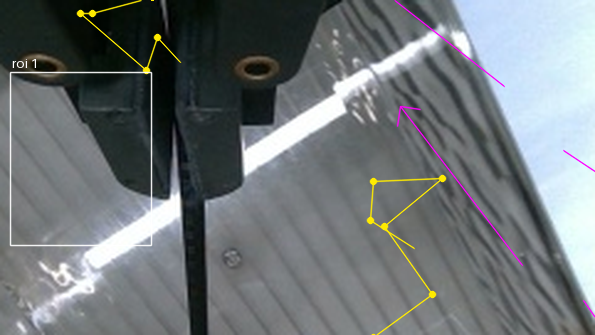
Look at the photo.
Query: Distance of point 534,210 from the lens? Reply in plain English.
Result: 12.5 centimeters or so.
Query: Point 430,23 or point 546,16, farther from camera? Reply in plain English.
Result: Point 546,16 is further away.
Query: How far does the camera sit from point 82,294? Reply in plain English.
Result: I'd estimate 18.6 centimeters.
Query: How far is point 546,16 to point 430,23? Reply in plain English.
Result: Straight line: 9.9 centimeters.
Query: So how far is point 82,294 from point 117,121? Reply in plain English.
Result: Best guess: 13.2 centimeters.
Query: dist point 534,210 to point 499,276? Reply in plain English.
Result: roughly 7.5 centimeters
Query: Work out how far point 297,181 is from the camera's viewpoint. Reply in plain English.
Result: It's roughly 19.3 centimeters from the lens.
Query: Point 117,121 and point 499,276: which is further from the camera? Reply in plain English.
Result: That's point 499,276.
